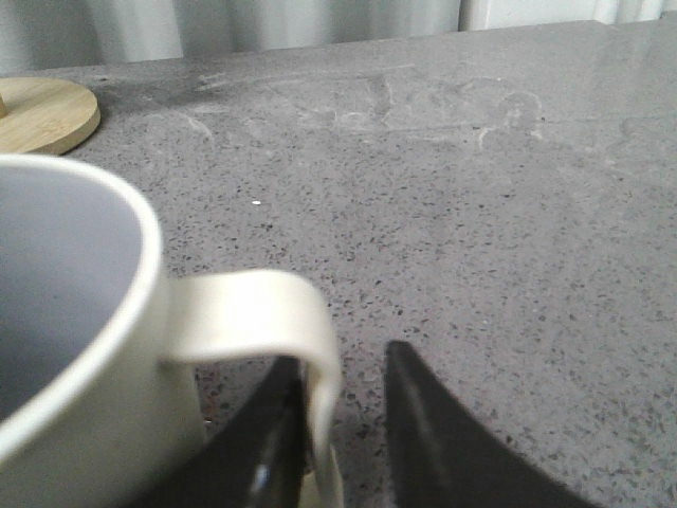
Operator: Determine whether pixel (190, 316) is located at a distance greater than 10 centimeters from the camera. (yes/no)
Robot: No
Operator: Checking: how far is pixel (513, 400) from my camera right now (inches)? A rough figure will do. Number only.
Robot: 7
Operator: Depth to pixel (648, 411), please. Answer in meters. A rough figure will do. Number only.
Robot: 0.16
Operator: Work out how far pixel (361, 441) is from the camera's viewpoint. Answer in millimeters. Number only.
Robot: 157
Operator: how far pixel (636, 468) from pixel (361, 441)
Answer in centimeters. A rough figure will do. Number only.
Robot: 8
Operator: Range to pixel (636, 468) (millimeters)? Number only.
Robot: 150
